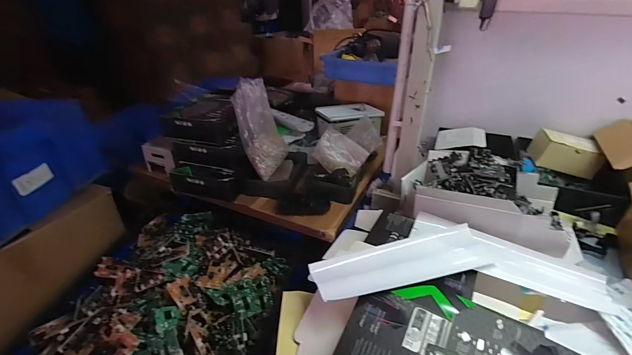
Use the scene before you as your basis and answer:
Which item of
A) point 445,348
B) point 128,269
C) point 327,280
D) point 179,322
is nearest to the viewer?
point 445,348

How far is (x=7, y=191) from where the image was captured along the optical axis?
692 mm

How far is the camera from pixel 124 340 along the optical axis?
1.766 feet

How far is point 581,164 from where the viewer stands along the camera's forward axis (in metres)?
0.73

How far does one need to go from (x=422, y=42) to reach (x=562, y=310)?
18.92 inches

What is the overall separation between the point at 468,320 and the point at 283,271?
0.41m

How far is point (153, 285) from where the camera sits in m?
0.67

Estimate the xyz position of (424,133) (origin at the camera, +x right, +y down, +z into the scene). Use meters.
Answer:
(0.305, -0.124, 0.922)

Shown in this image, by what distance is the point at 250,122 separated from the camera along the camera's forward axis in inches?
29.74

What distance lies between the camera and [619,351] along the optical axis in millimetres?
433

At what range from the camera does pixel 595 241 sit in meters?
0.61

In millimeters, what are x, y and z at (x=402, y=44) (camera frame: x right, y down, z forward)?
(163, -249, 615)

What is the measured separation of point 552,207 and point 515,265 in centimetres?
22.8

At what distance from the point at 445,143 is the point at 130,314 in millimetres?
792

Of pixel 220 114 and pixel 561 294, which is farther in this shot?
pixel 220 114

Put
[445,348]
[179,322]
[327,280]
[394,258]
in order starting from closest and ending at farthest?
1. [445,348]
2. [327,280]
3. [394,258]
4. [179,322]

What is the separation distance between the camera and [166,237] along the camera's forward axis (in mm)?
753

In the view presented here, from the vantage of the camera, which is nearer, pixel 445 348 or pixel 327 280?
pixel 445 348

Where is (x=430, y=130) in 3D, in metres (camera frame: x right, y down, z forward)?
(0.319, -0.132, 0.914)

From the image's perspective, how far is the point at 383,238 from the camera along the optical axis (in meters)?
0.58

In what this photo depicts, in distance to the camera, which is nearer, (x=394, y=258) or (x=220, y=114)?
(x=394, y=258)

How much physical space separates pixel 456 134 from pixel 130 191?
3.123 feet

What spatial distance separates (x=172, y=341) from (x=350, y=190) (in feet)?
1.45
